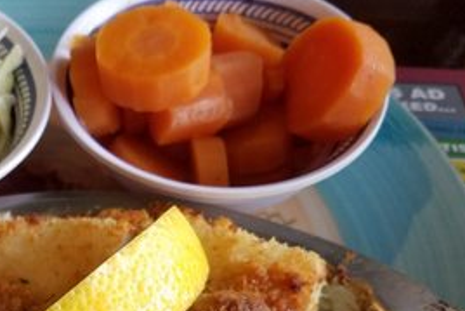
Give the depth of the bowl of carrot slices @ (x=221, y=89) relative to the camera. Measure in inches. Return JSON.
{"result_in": 17}

